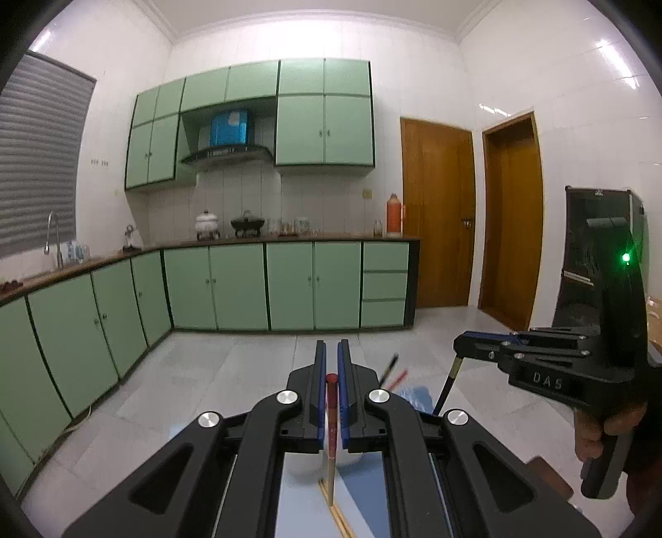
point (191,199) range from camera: 2.20 meters.
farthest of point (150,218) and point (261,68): Point (150,218).
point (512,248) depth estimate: 2.10 meters.
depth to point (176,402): 1.10 meters.
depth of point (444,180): 2.31 meters.
